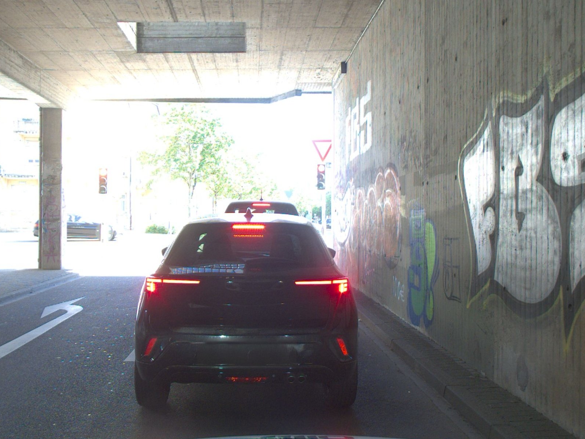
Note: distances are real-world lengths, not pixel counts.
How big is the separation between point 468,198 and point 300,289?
261cm

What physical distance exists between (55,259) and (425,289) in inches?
428

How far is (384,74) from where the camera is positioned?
9911 millimetres

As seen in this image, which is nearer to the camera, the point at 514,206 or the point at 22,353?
the point at 514,206

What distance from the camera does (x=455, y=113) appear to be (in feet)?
21.4

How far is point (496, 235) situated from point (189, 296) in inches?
113

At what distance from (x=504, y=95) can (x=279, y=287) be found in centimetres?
268

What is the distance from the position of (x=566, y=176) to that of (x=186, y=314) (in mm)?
2870

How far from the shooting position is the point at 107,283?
1336 cm

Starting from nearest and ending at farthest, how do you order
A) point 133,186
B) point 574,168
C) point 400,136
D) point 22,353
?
point 574,168, point 22,353, point 400,136, point 133,186

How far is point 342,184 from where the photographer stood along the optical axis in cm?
1444

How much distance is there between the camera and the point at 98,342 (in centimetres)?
708

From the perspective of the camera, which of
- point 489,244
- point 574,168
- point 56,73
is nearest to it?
point 574,168

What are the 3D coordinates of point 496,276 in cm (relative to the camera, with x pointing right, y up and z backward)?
(186, -49, -543)

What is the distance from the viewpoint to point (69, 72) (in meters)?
13.9

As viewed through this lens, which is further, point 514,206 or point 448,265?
point 448,265

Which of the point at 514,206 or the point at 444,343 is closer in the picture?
the point at 514,206

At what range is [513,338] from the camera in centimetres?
507

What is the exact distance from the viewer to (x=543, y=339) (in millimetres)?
4562

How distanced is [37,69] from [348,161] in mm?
7387

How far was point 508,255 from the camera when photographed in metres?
5.25

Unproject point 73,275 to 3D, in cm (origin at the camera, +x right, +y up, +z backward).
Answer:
(-528, -129, -1411)

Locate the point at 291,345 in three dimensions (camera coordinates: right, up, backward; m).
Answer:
(-0.01, -0.89, -4.36)
